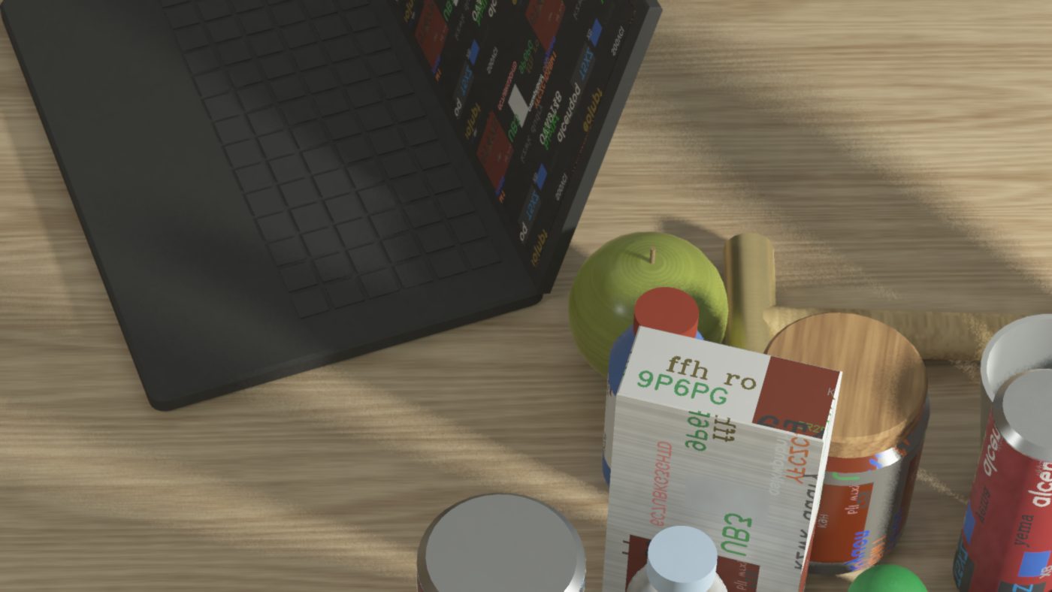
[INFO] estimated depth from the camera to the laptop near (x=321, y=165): 1.44 m
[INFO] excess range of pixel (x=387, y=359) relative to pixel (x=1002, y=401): 0.18 m
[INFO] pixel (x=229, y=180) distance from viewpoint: 1.44 m
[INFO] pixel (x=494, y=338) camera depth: 1.38 m
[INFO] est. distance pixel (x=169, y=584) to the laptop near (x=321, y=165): 0.27 m
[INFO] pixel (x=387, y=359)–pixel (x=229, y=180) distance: 0.14 m
